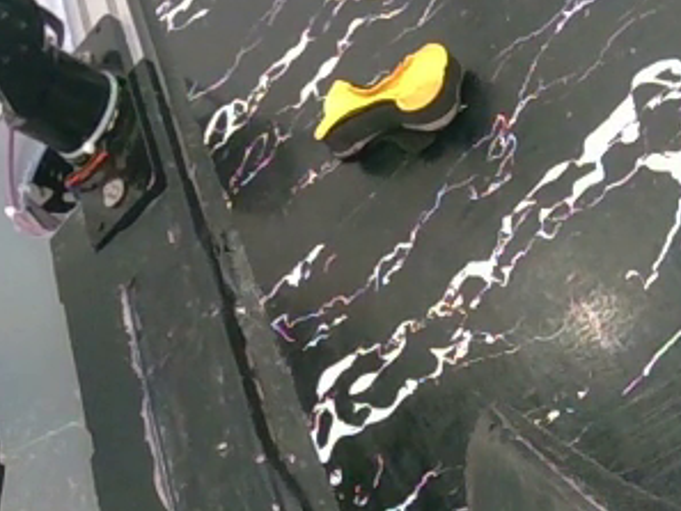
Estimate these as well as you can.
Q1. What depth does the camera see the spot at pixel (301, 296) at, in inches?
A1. 19.1in

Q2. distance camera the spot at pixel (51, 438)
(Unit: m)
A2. 0.597m

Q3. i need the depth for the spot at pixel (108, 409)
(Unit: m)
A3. 0.562m

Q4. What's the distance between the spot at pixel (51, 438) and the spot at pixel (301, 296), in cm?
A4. 21.5cm

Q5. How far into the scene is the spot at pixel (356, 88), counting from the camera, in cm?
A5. 47.5cm

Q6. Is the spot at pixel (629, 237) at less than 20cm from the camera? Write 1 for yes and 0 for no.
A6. 0

